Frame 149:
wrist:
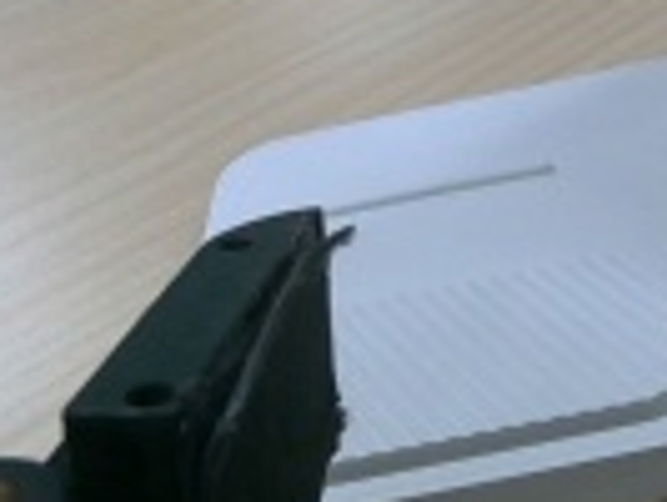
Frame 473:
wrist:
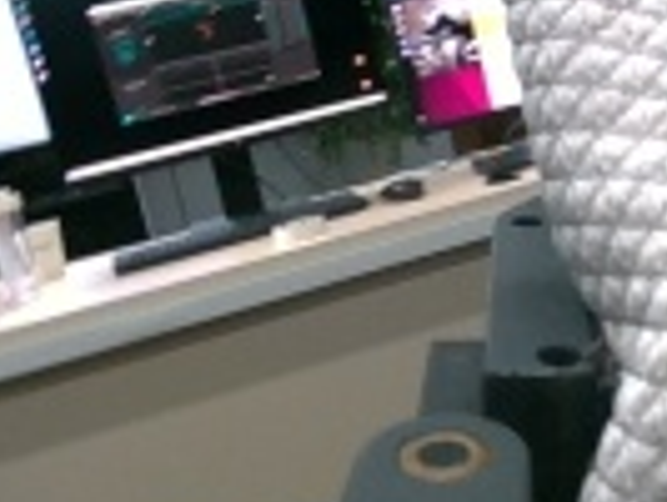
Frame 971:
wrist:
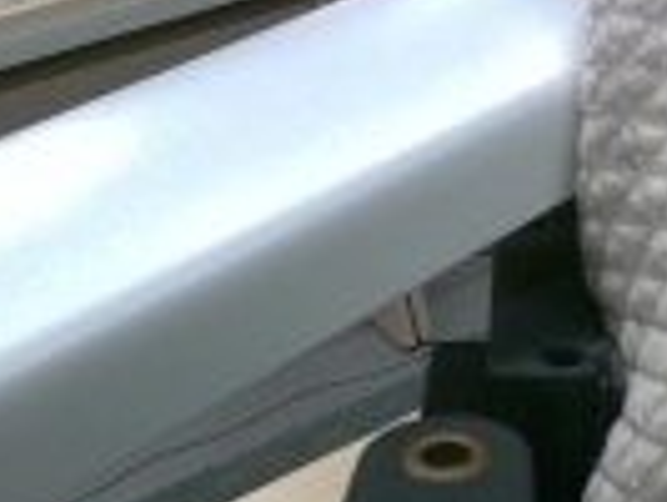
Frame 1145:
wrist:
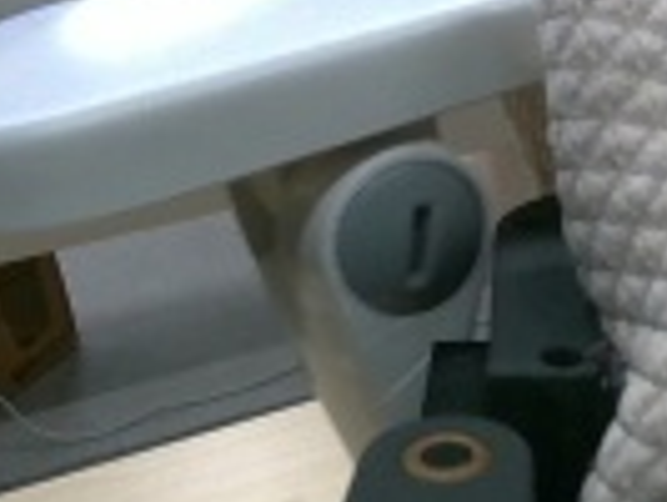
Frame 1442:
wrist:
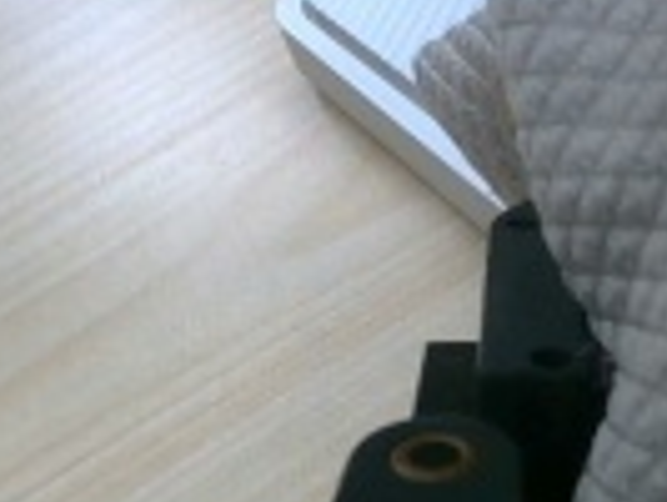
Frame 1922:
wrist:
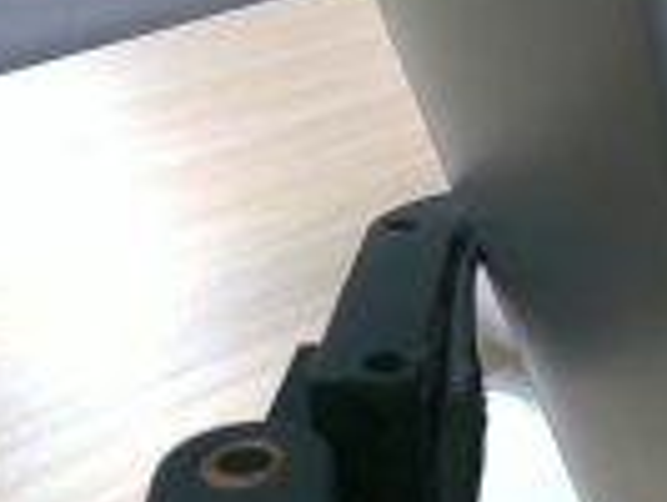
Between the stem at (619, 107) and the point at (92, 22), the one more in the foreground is the stem at (619, 107).
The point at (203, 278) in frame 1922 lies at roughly 35.9 cm from the camera.
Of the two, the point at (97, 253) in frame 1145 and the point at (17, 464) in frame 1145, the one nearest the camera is the point at (17, 464) in frame 1145.
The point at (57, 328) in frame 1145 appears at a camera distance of 211.8 cm.
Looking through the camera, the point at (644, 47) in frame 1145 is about 7.9 cm away.
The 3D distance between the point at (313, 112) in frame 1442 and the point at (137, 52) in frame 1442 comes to 6.2 cm.
